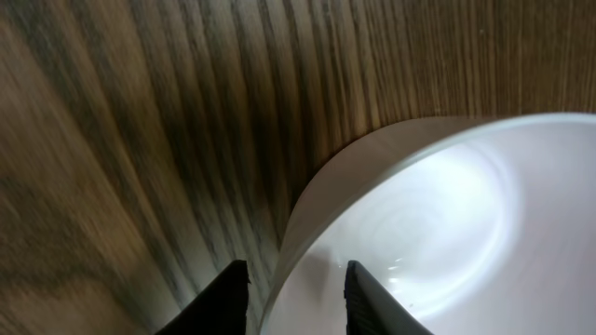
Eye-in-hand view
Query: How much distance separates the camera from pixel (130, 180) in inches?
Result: 4.0 inches
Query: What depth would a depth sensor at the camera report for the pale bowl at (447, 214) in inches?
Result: 4.4 inches
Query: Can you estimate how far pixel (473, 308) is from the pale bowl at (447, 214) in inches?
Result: 1.9 inches
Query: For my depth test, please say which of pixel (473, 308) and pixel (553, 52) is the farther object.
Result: Pixel (473, 308)
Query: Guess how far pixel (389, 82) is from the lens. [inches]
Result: 4.0 inches
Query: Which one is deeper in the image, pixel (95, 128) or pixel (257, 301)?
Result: Pixel (257, 301)
